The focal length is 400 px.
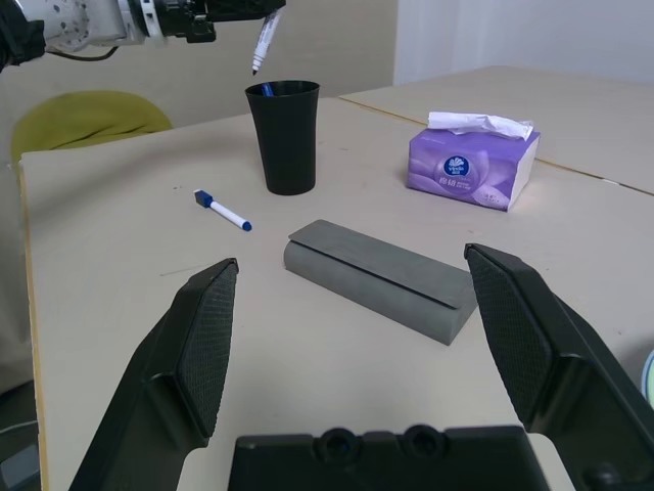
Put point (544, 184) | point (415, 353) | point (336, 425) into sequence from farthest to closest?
1. point (544, 184)
2. point (415, 353)
3. point (336, 425)

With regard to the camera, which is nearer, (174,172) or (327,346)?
(327,346)

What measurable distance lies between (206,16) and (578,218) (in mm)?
431

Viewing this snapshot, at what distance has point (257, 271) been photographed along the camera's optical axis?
34.1 centimetres

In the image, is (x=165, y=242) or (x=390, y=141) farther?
(x=390, y=141)

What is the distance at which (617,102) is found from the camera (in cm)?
78.5

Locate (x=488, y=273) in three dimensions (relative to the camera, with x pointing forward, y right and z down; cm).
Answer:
(11.2, 4.7, 0.8)

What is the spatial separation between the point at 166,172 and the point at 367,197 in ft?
0.892

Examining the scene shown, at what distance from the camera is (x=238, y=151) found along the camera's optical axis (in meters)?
0.584

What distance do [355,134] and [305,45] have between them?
31.26 inches

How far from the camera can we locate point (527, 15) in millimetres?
1085

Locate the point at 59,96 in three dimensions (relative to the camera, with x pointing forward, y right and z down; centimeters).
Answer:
(92.0, -60.6, -34.6)

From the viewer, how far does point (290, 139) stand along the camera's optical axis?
0.422 meters

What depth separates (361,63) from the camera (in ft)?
4.694

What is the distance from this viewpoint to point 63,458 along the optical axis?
21.0cm

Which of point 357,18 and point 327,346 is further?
point 357,18

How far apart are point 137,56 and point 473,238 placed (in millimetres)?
981

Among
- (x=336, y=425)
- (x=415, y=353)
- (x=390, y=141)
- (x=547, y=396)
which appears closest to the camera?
(x=547, y=396)

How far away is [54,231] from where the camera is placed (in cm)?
41.1

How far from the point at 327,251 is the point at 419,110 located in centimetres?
52.8

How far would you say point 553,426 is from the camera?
0.085 metres

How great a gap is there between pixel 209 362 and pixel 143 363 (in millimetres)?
19

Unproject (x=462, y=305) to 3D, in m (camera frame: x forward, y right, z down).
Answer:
(0.263, 0.092, 0.039)
